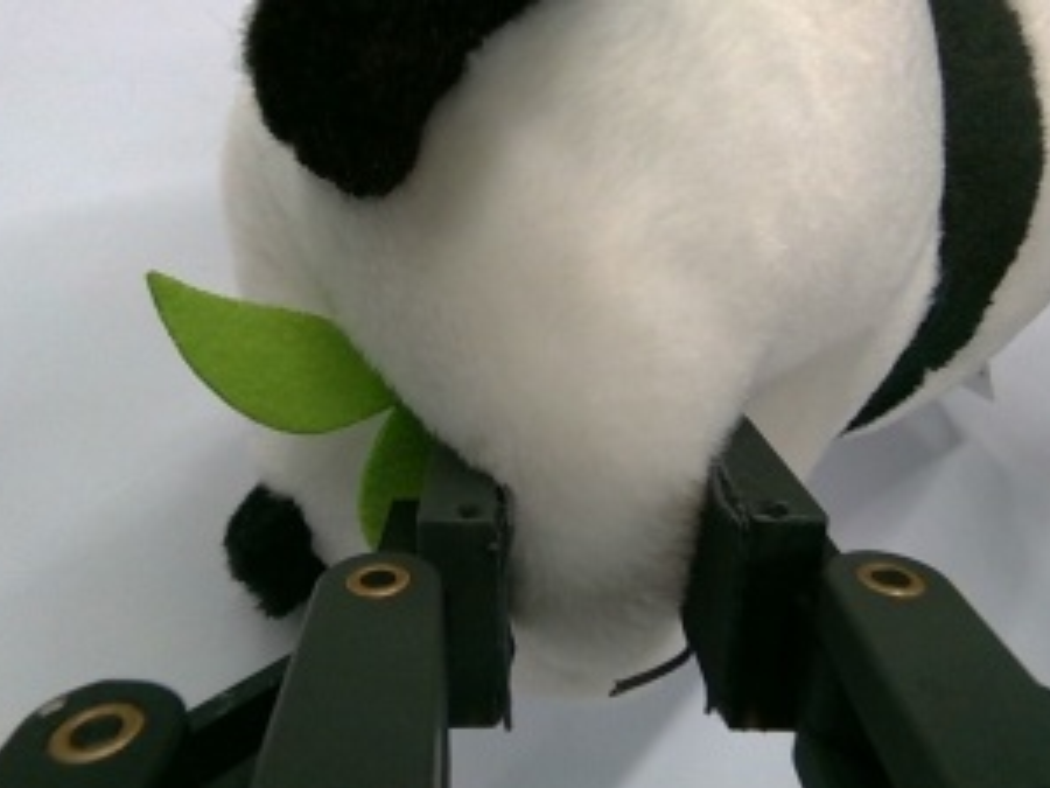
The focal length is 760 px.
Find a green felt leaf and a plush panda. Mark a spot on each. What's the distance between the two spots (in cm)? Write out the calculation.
Green felt leaf: at (278, 358), depth ≈ 9.8 cm
Plush panda: at (649, 218), depth ≈ 7.9 cm
Gap across the image ≈ 4.6 cm
Depth gap = 9.8 - 7.9 = 1.9 cm
Distance = sqrt(gap across the image^2 + depth gap^2) = sqrt(4.6^2 + 1.9^2) = 5.0 cm
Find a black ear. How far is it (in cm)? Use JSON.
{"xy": [355, 61], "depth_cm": 7.3}
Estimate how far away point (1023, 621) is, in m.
0.234
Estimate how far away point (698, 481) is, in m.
0.087
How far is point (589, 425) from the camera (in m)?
0.083
